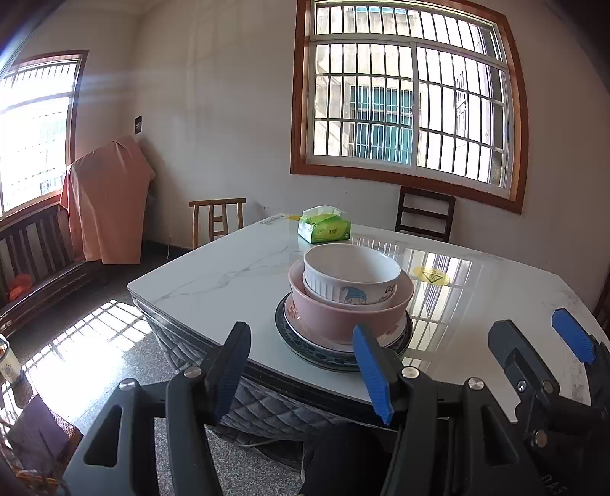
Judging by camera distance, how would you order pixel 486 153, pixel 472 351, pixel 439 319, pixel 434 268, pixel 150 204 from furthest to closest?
pixel 150 204, pixel 486 153, pixel 434 268, pixel 439 319, pixel 472 351

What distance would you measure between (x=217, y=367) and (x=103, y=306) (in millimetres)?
1958

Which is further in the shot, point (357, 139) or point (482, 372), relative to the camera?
point (357, 139)

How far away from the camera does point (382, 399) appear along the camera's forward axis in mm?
68

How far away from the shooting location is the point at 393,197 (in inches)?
48.66

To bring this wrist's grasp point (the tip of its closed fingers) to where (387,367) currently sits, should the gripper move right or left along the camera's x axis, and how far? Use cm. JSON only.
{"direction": "right", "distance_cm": 3.3}

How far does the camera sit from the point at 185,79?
1.360 meters

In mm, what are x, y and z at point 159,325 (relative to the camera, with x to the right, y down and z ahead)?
(-269, 116, 375)

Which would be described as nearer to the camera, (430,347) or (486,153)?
(430,347)

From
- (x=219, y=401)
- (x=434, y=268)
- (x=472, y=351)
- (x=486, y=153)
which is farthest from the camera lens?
(x=486, y=153)

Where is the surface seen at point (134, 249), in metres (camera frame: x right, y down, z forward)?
(-1.498, -0.127, 1.718)

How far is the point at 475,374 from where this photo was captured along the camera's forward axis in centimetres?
22.7

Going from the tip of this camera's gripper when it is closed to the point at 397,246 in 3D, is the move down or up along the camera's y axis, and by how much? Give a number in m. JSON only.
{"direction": "up", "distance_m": 0.088}

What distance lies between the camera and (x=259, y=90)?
124.9 cm

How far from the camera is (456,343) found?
0.286 metres

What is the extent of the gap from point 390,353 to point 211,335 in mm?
284

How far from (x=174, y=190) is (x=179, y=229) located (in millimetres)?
374

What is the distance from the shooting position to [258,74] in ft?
3.932

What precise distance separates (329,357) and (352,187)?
1234mm

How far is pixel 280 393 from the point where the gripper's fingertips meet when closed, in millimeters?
195

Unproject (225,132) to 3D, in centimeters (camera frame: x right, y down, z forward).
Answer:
(-55.0, -95.8, 145.3)

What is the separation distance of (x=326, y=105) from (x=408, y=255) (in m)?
1.299

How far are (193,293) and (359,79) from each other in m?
1.616

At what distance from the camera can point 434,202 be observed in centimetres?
115.0

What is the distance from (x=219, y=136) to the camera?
1481 millimetres

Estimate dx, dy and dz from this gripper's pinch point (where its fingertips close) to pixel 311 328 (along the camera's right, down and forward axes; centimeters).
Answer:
(1.2, 3.6, 12.0)

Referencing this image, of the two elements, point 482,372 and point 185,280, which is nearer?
point 482,372
